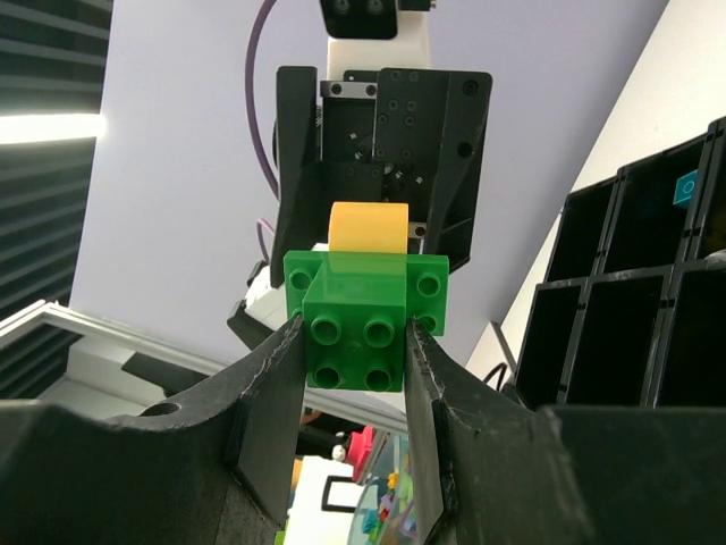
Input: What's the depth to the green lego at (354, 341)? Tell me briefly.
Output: The distance from the camera to the green lego at (354, 341) is 143 millimetres.
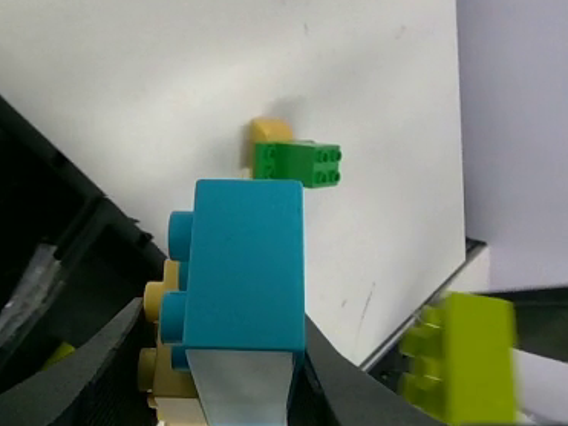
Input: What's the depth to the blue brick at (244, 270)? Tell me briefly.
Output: The distance from the camera to the blue brick at (244, 270) is 93 millimetres.
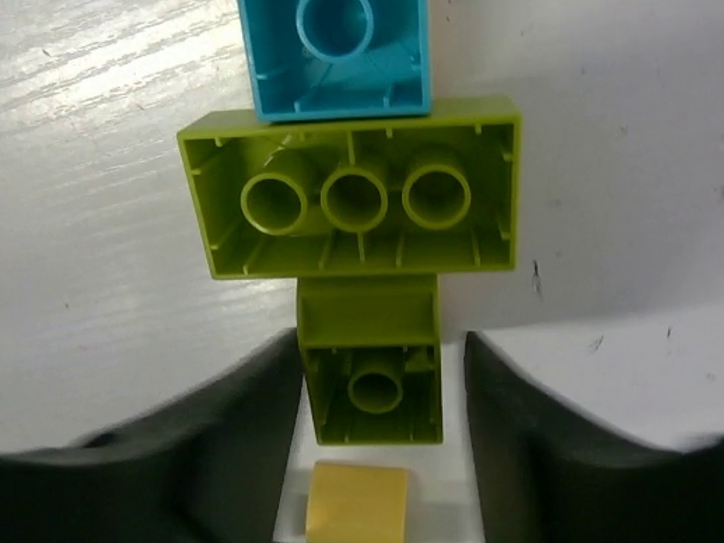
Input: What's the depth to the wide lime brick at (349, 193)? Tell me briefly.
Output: The distance from the camera to the wide lime brick at (349, 193) is 115 millimetres.
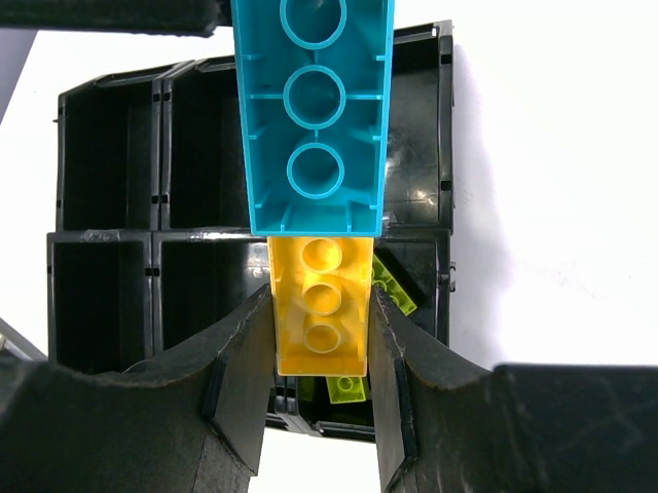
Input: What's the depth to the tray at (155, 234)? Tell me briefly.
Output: The distance from the camera to the tray at (155, 234) is 338 millimetres.
